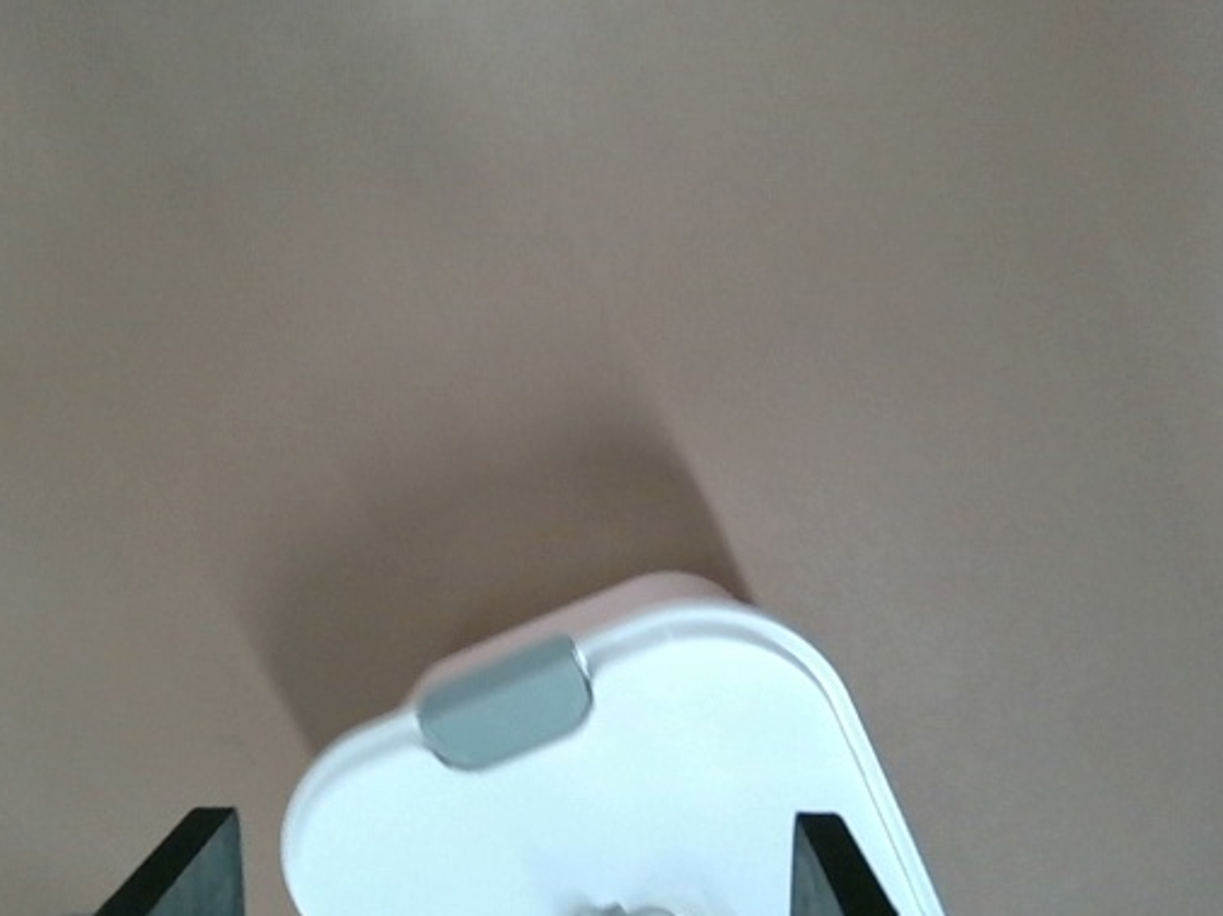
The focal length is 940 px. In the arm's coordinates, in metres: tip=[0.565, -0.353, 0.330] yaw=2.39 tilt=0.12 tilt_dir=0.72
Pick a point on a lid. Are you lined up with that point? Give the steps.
Lid: at (537, 861)
Spot straight below the gripper: (563, 496)
Offset right in the picture ≈ -0.009 m
Offset up in the picture ≈ -0.116 m
Picture right, in the arm's axes = (cos(yaw), sin(yaw)) = (cos(2.39), sin(2.39)) = (-0.731, 0.683)
Picture up, in the arm's axes = (-sin(yaw), cos(yaw)) = (-0.683, -0.731)
Move = offset right * picture right + offset up * picture up = -0.009 * (-0.731, 0.683) + (-0.116) * (-0.683, -0.731) = (0.086, 0.079) m
Target = tip + move = (0.565, -0.353) + (0.086, 0.079) = (0.651, -0.274) m
Length of the move = sqrt(0.086^2 + 0.079^2) = 0.117 m
Lined up (within 0.02 m)? 0.117 >= 0.02, so no
